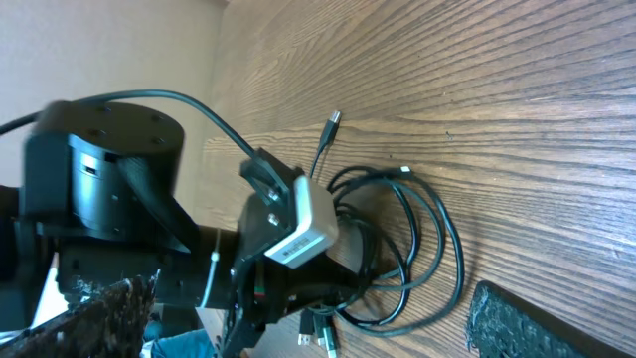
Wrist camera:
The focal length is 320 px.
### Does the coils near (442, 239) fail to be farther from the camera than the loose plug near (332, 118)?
Yes

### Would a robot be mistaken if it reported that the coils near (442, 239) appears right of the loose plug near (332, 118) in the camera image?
No

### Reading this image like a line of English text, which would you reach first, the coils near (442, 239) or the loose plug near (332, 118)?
The loose plug

